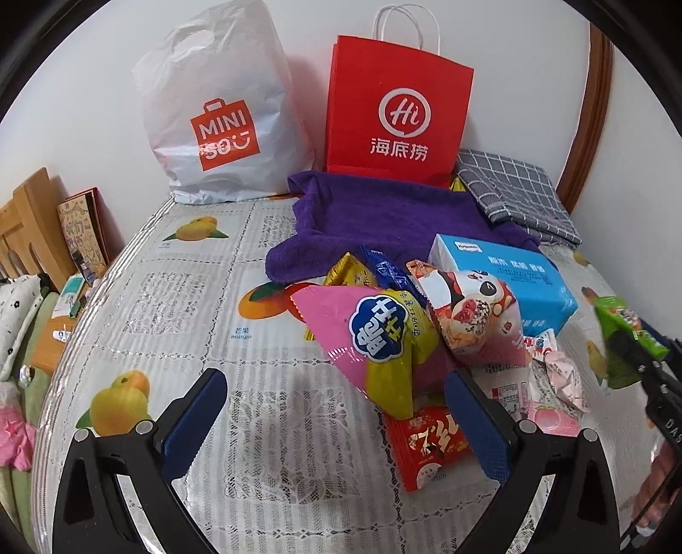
Can you estimate how far the surface at x=473, y=386 is from the surface at x=180, y=349 (inches)? Answer in JSON.
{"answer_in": 7.7}
Can you estimate how far the surface at x=274, y=117 is from the surface at x=358, y=159 (inches)? Answer in JSON.
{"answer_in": 5.9}
Can you estimate how far the surface at x=215, y=411 is from the surface at x=129, y=159 (inches)? Answer in JSON.
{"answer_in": 23.8}
please estimate depth for the surface at x=129, y=159
In inches, please. Answer in JSON.
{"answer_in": 15.0}
From the camera, how far is the surface at x=135, y=385 (inches)? Answer in JSON.
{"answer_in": 5.8}
How far into the scene is the surface at x=473, y=386, counting from the camera (inches)? Answer in JSON.
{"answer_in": 3.5}
From where this photo was taken, how far away is the surface at x=274, y=117 (inches)? Answer in JSON.
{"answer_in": 11.3}
The surface at x=358, y=159 is how far from the camera (inches)? Answer in JSON.
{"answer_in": 14.8}
